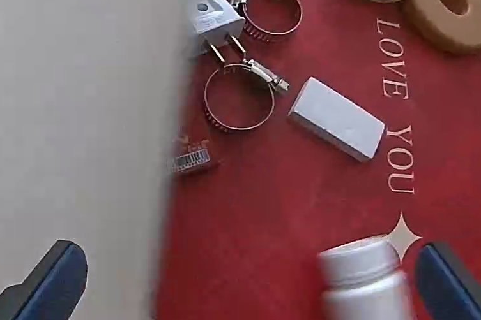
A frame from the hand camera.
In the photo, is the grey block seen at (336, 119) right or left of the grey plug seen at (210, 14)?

Right.

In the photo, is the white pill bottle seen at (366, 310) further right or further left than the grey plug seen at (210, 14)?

Right.

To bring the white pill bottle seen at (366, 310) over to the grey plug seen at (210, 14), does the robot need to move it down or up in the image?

Up.

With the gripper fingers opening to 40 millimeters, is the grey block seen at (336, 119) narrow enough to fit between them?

Yes.

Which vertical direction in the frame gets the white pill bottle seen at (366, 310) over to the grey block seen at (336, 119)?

Up.

